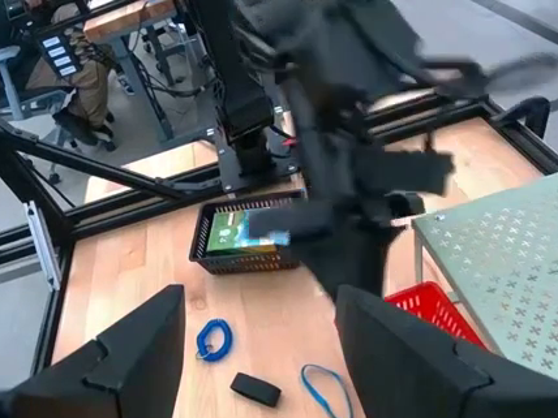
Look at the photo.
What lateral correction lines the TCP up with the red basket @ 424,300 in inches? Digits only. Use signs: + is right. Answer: 7.6
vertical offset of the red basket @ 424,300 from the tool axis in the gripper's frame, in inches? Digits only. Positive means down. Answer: 6.4
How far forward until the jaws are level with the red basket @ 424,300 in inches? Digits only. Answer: 11.3
